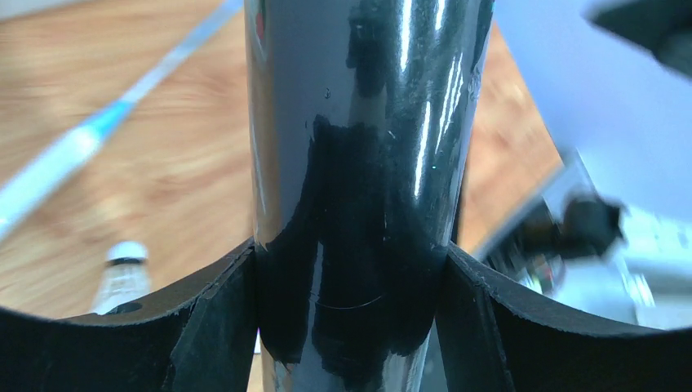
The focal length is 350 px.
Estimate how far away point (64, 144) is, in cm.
28.8
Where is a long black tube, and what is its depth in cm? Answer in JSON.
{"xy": [366, 65], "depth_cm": 7.5}
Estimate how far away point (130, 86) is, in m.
0.343
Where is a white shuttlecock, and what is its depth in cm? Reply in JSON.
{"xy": [126, 285], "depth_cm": 28.4}
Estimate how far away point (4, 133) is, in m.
0.288
